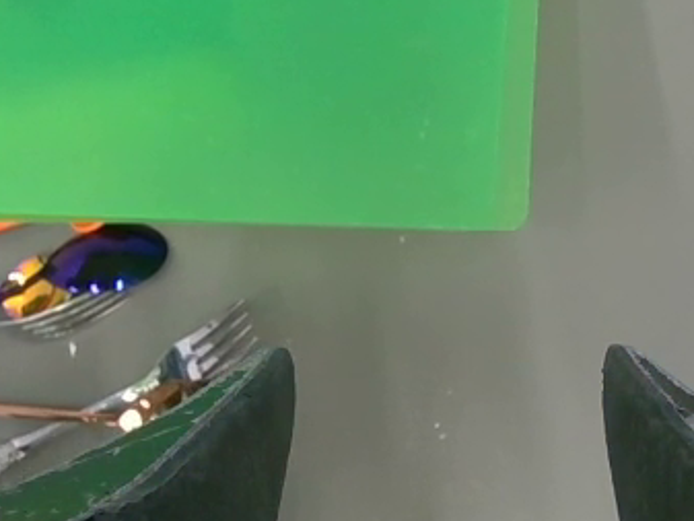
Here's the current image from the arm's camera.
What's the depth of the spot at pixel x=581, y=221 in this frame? About 34.2 centimeters
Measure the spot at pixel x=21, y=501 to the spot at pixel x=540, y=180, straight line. About 29.7 centimeters
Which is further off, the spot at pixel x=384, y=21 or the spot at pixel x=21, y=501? The spot at pixel x=384, y=21
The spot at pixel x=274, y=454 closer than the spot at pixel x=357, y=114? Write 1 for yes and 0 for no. 1
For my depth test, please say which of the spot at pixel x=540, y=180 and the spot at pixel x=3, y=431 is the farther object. The spot at pixel x=3, y=431
